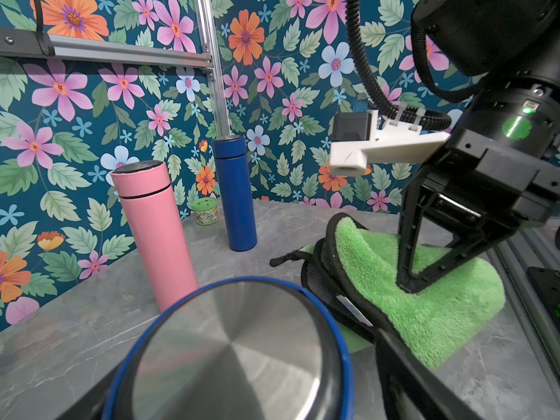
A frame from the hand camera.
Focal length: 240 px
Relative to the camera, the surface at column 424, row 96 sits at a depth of 551 mm.
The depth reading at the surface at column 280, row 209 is 706 mm.
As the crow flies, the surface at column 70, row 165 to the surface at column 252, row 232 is 374 mm.
